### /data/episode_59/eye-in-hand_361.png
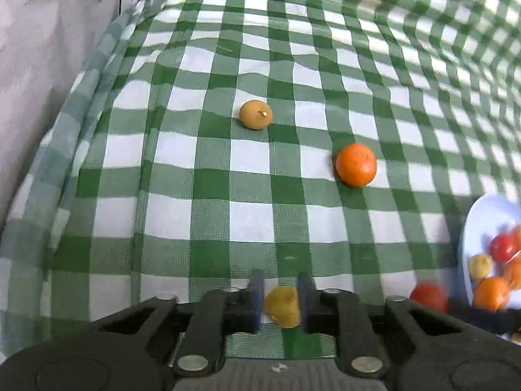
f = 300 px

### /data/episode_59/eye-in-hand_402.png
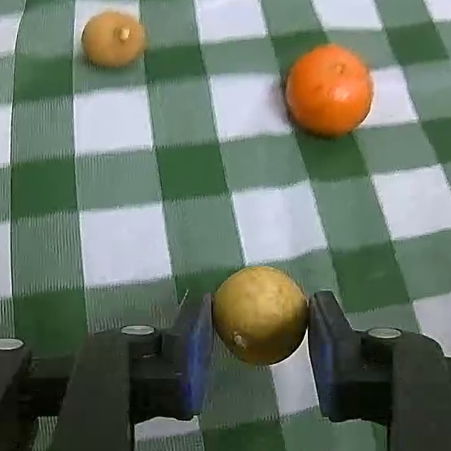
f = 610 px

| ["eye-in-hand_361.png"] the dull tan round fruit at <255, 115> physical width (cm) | 3 |
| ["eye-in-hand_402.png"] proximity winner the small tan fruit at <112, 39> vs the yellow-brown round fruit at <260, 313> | yellow-brown round fruit |
